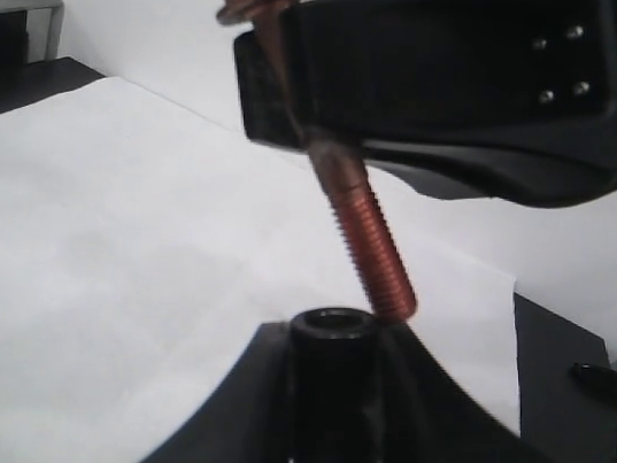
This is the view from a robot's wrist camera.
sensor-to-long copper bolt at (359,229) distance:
12.1 cm
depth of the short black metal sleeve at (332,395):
10.6 cm
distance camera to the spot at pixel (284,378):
10.2 cm
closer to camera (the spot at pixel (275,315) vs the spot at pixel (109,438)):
the spot at pixel (109,438)
